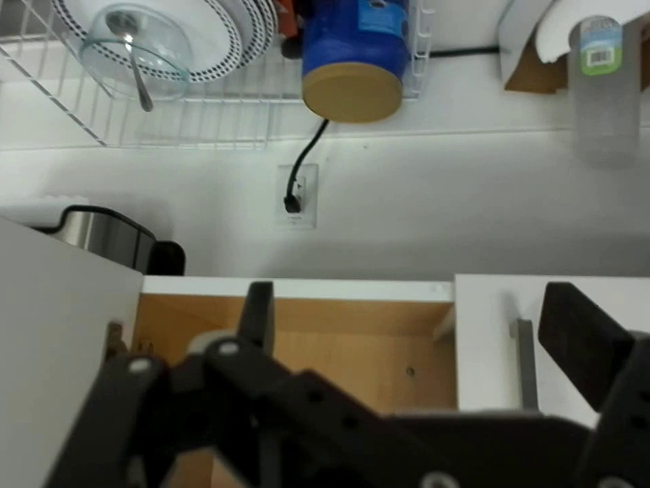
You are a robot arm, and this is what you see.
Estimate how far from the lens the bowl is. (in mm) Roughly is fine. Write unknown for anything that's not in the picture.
724 millimeters.
